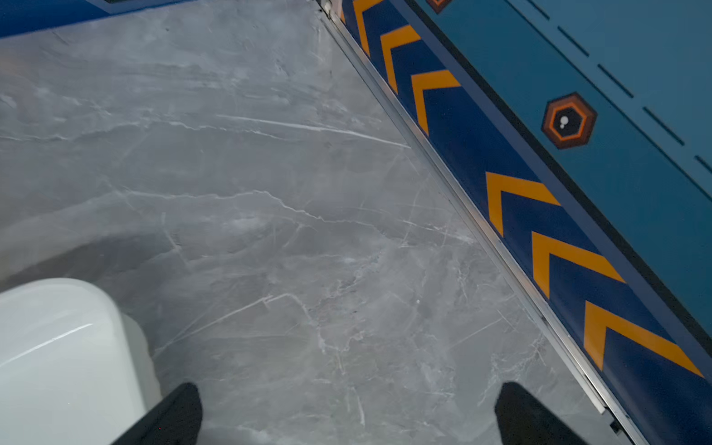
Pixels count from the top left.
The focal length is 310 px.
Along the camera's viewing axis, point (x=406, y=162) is 14.3 inches out.
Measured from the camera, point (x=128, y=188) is 11.7 inches away.
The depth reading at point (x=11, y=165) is 11.3 inches.
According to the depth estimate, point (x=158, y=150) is 12.6 inches from the camera.
